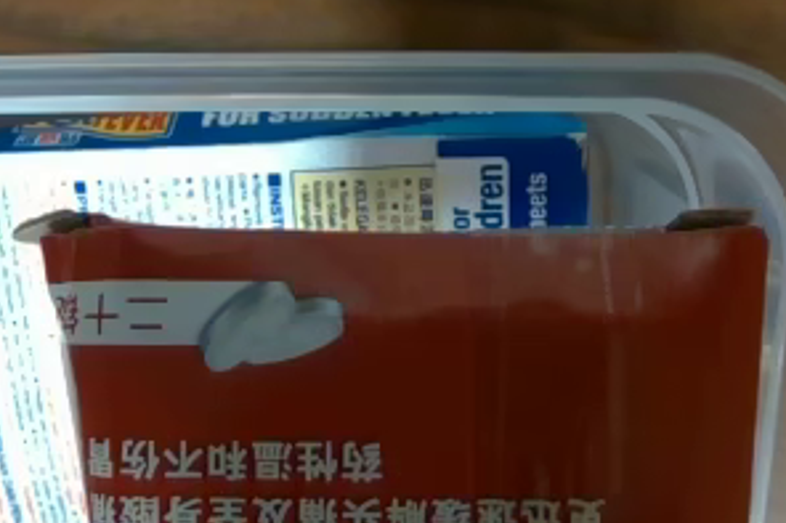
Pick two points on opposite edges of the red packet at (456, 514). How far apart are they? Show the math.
Actual size ≈ 5.9 cm
Edges: (92, 516), (748, 513)
Size in pixels = √((748 − 92)² + (516 − 513)²) = 656 px
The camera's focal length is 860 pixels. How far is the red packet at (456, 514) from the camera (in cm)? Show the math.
Depth = focal length × actual size / size in pixels = 860 × 5.9 / 656 = 7.7 cm
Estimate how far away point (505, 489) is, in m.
0.076
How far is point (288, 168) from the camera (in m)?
0.168
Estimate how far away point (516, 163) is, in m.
0.163
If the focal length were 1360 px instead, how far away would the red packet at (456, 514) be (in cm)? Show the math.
Depth = focal length × actual size / size in pixels = 1360 × 5.9 / 656 = 12.2 cm
